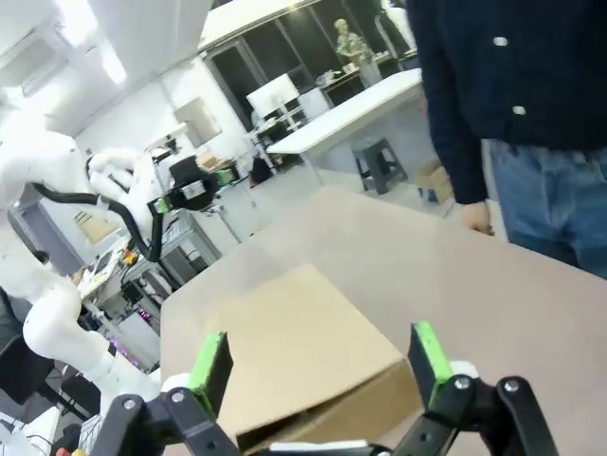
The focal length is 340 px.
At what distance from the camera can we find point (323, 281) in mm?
445

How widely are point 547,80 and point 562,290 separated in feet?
0.797

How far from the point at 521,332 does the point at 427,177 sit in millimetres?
1984

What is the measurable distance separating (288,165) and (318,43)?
2.547 metres

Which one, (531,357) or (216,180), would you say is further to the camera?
(216,180)

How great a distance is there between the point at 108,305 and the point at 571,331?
99.69 inches

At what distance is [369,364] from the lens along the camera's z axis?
0.964 feet

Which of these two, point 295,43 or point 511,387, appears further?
point 295,43

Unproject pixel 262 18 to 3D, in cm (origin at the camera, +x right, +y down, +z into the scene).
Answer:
(-70.3, -365.3, 497.9)

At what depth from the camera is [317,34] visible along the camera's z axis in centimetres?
543.6

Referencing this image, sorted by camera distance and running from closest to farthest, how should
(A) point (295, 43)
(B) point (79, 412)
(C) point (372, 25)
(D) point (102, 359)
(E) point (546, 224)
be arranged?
(E) point (546, 224), (D) point (102, 359), (B) point (79, 412), (C) point (372, 25), (A) point (295, 43)

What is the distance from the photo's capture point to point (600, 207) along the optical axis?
33.7 centimetres

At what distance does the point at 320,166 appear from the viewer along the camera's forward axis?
417.0 centimetres

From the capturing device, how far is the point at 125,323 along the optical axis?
84.67 inches

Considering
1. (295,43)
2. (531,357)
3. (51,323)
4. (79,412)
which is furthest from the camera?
(295,43)

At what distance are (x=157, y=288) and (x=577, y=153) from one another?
233.6cm

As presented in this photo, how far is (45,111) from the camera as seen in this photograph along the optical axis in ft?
9.629

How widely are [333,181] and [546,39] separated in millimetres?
3175

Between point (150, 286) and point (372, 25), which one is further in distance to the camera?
point (372, 25)

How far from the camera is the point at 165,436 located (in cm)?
9.1

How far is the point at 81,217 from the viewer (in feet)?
8.886

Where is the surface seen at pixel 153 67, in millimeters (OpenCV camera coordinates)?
(-2236, -2482, 4349)

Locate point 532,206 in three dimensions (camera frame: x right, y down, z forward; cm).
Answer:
(34.3, -4.3, 43.6)
